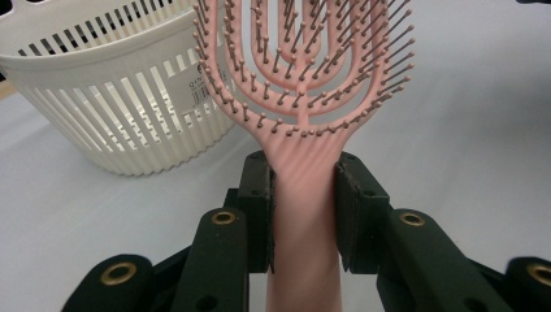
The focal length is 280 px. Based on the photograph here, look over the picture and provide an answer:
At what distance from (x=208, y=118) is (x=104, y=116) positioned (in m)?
0.066

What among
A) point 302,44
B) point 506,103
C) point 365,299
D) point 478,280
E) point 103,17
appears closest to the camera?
point 478,280

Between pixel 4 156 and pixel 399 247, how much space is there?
1.032ft

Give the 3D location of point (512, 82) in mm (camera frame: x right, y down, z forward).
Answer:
(220, -68, 259)

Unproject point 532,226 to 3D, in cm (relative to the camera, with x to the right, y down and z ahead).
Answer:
(15.5, 4.3, 16.9)

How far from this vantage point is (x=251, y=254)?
0.079 metres

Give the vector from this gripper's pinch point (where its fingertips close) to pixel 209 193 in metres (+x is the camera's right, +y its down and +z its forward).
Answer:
(-0.057, 0.019, 0.088)

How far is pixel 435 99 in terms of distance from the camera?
9.90 inches

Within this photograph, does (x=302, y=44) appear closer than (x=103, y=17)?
Yes

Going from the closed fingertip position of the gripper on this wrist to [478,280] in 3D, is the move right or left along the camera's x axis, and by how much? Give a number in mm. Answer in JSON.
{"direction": "right", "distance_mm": 27}

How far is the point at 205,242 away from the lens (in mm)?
62

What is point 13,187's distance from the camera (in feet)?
0.708

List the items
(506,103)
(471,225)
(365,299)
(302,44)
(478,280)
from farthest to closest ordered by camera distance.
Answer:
(506,103) → (471,225) → (365,299) → (302,44) → (478,280)

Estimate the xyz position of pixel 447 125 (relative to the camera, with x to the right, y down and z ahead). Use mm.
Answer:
(141, -25, 230)

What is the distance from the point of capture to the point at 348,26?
3.34 inches

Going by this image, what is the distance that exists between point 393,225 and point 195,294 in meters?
0.047

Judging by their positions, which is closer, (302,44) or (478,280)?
(478,280)

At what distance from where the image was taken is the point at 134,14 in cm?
24.7

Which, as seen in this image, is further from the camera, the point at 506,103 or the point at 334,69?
the point at 506,103

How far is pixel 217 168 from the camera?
21.6 cm

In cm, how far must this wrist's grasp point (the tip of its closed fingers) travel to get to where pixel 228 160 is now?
11.7

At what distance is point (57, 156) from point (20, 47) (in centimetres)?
9.3

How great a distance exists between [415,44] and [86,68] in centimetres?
31.8

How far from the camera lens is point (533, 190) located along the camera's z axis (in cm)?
18.5

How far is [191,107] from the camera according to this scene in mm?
185

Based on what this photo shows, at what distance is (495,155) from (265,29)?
8.22 inches

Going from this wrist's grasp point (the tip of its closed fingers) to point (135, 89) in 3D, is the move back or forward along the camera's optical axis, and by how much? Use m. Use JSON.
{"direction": "forward", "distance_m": 0.042}
